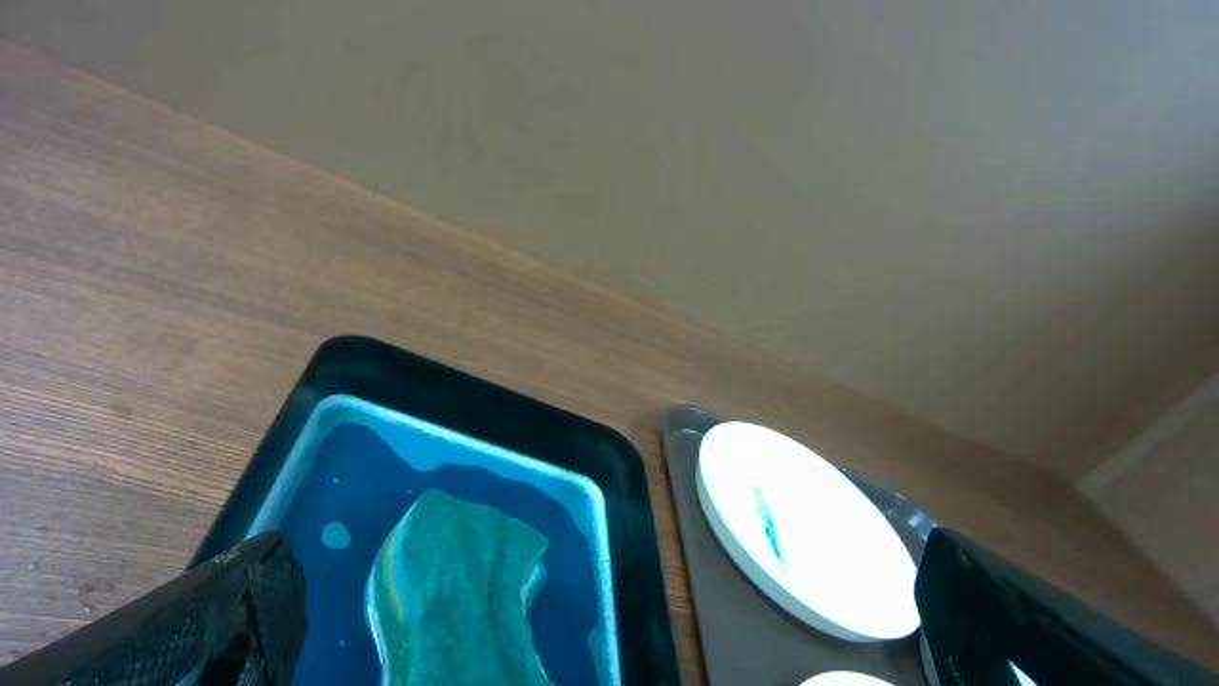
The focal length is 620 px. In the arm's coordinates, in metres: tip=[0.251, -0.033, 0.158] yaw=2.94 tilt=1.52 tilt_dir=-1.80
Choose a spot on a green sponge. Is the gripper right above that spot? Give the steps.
Green sponge: at (459, 559)
Where the gripper would land: below the picture
Error right in the picture ≈ 0.005 m
Error up in the picture ≈ 0.111 m
Picture right, in the arm's axes = (cos(yaw), sin(yaw)) = (cos(2.94), sin(2.94)) = (-0.980, 0.200)
Picture up, in the arm's axes = (-sin(yaw), cos(yaw)) = (-0.200, -0.980)
Move = error right * picture right + error up * picture up = 0.005 * (-0.980, 0.200) + 0.111 * (-0.200, -0.980) = (-0.027, -0.108) m
Target = tip + move = (0.251, -0.033) + (-0.027, -0.108) = (0.224, -0.141) m
Length of the move = sqrt((-0.027)^2 + (-0.108)^2) = 0.111 m
Lined up (within 0.02 m)? 0.111 >= 0.02, so no
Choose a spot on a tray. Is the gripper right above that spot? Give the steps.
Tray: at (764, 650)
Where the gripper would land: below the picture
Error right in the picture ≈ 0.189 m
Error up in the picture ≈ 0.149 m
Picture right, in the arm's axes = (cos(yaw), sin(yaw)) = (cos(2.94), sin(2.94)) = (-0.980, 0.200)
Picture up, in the arm's axes = (-sin(yaw), cos(yaw)) = (-0.200, -0.980)
Move = error right * picture right + error up * picture up = 0.189 * (-0.980, 0.200) + 0.149 * (-0.200, -0.980) = (-0.215, -0.108) m
Target = tip + move = (0.251, -0.033) + (-0.215, -0.108) = (0.036, -0.141) m
Length of the move = sqrt((-0.215)^2 + (-0.108)^2) = 0.241 m
Lined up (within 0.02 m)? 0.241 >= 0.02, so no
